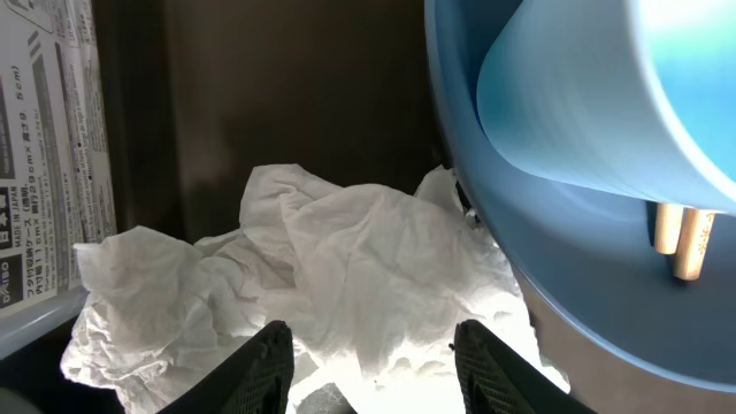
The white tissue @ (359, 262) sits 2.0cm from the gripper's fingertips.
